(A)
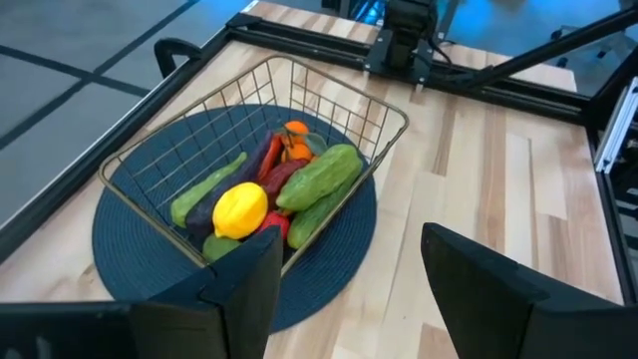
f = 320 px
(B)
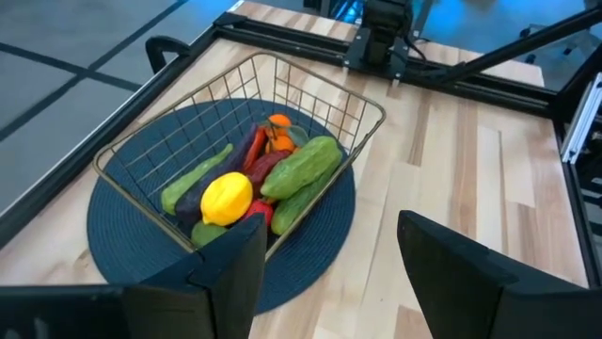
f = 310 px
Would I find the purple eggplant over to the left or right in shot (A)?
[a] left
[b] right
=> [a] left
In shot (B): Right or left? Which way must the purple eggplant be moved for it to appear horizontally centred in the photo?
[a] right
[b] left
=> [a] right
